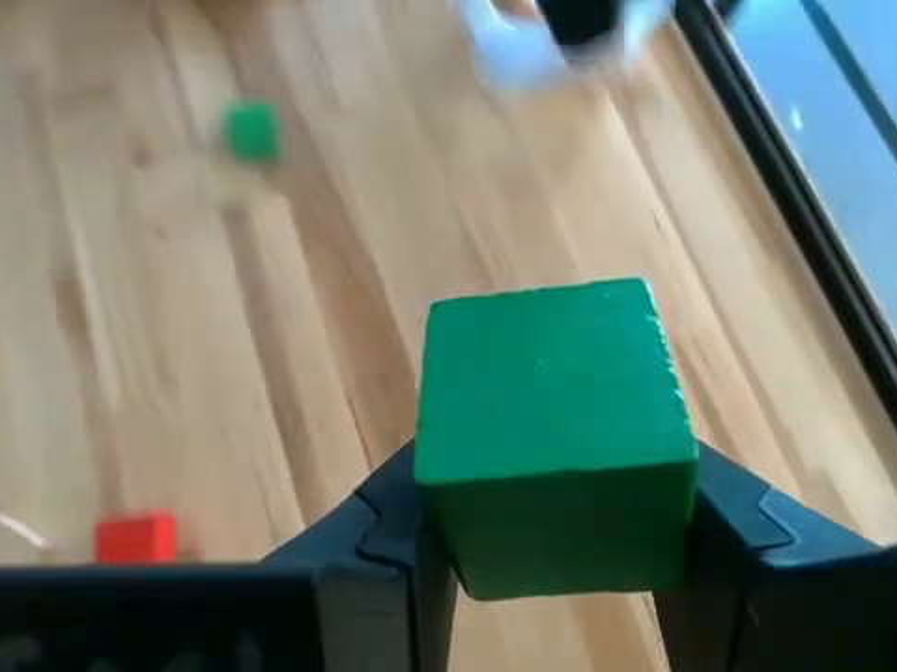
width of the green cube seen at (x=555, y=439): 3.0 cm
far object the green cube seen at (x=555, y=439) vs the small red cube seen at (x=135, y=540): the small red cube
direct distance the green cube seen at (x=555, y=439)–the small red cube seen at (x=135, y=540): 31.6 cm
